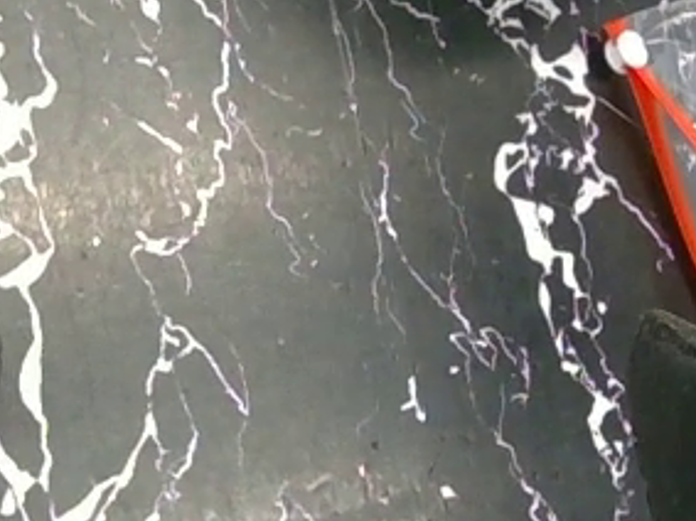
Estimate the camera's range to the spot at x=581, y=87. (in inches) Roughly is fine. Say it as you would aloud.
Seventeen inches
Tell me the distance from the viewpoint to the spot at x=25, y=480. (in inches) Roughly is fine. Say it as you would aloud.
Thirteen inches
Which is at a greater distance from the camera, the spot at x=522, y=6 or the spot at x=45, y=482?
The spot at x=522, y=6
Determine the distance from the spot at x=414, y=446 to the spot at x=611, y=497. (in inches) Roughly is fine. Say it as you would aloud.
Three inches
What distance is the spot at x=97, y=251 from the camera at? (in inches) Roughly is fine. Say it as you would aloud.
Thirteen inches
